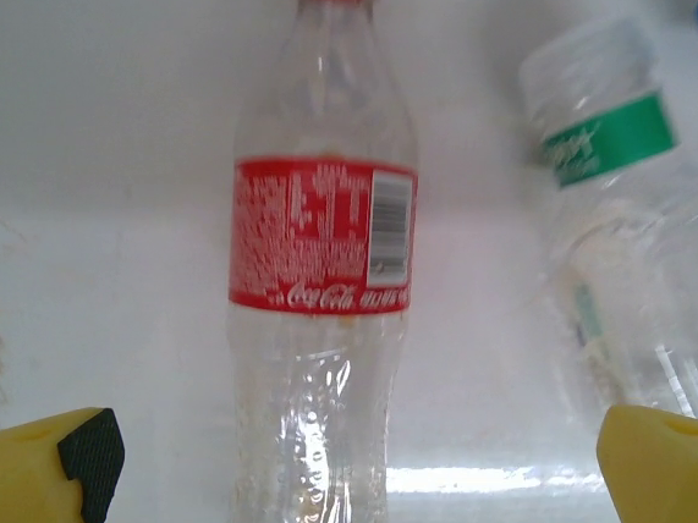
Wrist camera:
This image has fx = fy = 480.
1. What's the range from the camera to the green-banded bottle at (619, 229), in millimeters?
approx. 194 mm
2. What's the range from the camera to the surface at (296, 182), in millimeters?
approx. 136 mm
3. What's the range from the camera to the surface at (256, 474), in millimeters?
approx. 202 mm
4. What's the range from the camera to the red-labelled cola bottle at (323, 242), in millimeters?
approx. 136 mm
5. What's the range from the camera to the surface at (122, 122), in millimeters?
approx. 197 mm
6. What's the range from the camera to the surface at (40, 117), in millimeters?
approx. 197 mm
